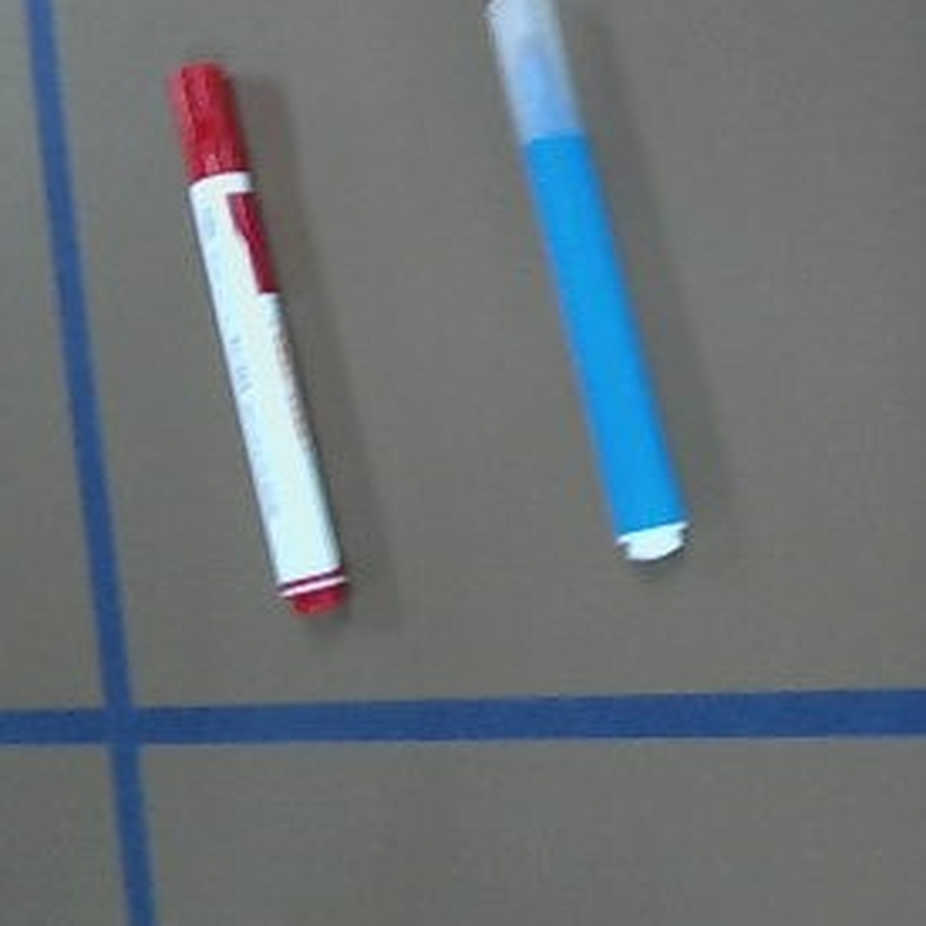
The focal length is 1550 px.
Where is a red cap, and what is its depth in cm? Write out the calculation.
Location: (203, 102)
Opposite edges: (195, 66), (218, 174)
Apparent size = sqrt((218 - 195)^2 + (174 - 66)^2) = 110 px
Real size: about 2.9 cm
Depth = focal length * real size / apparent size = 1550 * 2.9 / 110 = 40.9 cm
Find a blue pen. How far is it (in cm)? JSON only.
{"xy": [644, 500], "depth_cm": 33.6}
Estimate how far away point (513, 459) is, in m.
0.369
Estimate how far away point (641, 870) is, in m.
0.354
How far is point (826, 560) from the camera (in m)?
0.334
